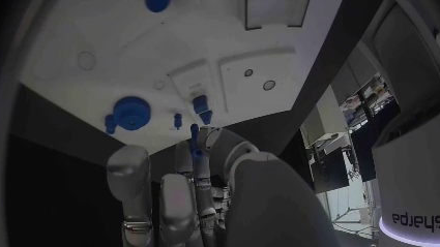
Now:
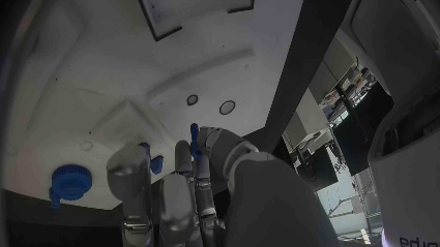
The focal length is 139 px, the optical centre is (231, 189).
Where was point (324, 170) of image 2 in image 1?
[337, 171]
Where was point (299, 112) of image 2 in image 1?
[319, 108]
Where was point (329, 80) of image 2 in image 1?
[352, 84]
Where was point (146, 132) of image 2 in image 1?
[209, 88]
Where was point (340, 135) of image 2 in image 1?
[357, 142]
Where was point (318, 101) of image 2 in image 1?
[339, 103]
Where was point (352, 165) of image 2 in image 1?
[365, 173]
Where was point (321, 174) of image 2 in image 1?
[334, 174]
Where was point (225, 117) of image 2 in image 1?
[265, 92]
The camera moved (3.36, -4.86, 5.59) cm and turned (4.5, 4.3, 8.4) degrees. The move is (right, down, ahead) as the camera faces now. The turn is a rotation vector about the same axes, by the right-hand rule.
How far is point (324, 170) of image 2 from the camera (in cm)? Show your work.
Match in image 1: (337, 171)
Lens distortion: too large to triangulate
Depth by eye ≈ 136.0 cm
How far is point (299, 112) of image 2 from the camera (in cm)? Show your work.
Match in image 1: (319, 108)
Lens distortion: too large to triangulate
Depth by eye ≈ 123.2 cm
